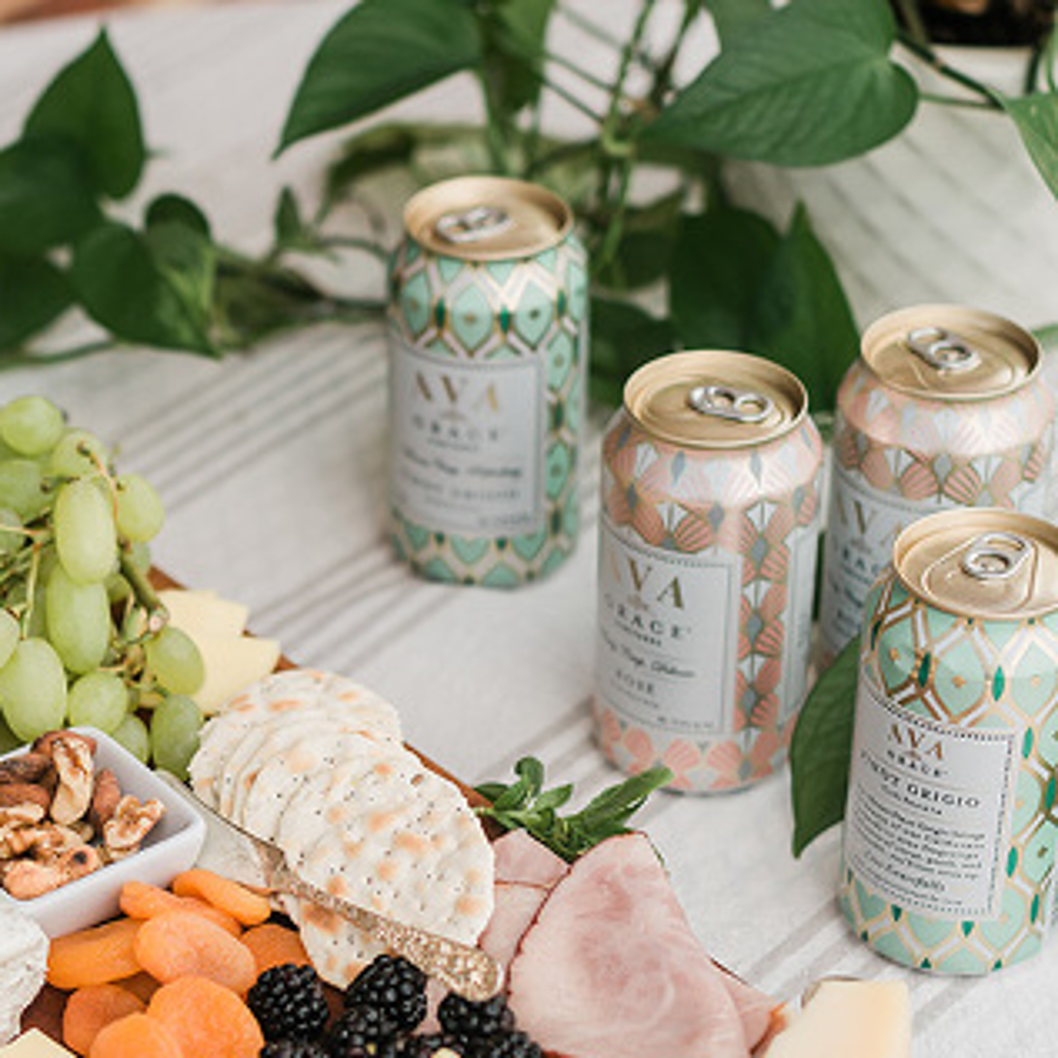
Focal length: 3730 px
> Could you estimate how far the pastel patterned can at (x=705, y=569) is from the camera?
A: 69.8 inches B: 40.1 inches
B
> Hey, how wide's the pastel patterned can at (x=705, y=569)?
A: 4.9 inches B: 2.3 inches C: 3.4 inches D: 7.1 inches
B
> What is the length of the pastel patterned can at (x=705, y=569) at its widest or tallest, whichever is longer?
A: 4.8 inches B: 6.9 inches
A
